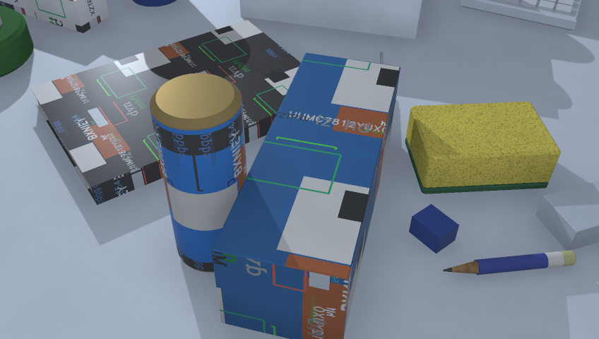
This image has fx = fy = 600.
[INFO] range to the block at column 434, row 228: 426mm
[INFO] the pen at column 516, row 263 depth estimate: 413mm
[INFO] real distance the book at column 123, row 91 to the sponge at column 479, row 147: 315mm
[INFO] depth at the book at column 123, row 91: 543mm
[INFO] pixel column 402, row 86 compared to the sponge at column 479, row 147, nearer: the sponge at column 479, row 147
